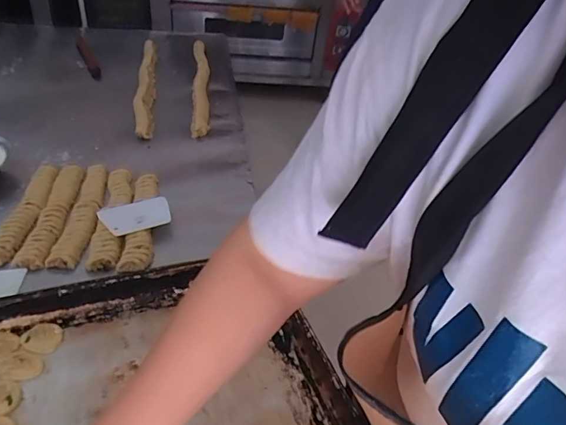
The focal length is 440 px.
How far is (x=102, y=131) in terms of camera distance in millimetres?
1135

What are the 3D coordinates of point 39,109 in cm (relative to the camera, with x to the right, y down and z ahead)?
(-72.7, -30.8, 126.5)

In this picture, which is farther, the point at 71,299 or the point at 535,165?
the point at 71,299

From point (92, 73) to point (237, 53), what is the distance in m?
1.615

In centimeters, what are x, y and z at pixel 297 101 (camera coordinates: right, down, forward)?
(8.5, -67.4, 270.8)

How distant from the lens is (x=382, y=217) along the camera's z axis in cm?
26.4

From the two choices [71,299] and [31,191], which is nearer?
[71,299]

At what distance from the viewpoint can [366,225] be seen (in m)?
0.269

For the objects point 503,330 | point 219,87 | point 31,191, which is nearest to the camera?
point 503,330

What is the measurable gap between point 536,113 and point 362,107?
87 millimetres

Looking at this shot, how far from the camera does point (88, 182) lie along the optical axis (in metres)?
0.898

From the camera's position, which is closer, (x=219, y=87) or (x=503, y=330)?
(x=503, y=330)

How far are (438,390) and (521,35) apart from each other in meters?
0.183

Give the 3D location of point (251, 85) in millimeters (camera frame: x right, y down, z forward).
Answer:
(-202, -796, 2773)

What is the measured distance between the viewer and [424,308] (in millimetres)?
264

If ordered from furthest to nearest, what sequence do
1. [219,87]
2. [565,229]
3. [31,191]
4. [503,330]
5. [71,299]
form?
[219,87]
[31,191]
[71,299]
[503,330]
[565,229]

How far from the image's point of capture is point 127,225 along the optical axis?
790 millimetres

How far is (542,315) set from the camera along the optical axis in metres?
0.198

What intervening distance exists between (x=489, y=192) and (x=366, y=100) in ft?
0.269

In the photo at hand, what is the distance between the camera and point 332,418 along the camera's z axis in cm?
49.5

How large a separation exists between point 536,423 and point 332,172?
0.160 m

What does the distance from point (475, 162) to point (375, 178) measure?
2.07 inches

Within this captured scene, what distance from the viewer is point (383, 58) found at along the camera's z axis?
0.246 meters
